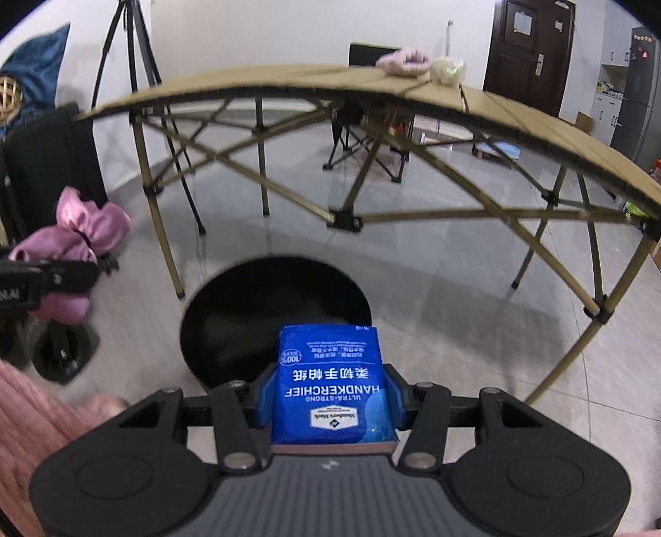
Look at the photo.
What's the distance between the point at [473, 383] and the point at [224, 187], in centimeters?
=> 113.5 cm.
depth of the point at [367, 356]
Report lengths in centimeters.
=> 13.5 cm.
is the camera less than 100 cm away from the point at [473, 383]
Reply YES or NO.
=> YES.
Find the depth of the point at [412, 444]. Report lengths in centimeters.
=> 6.3 cm.
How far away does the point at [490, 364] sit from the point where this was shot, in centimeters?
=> 61.7 cm.
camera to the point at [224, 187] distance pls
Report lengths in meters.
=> 1.158 m.
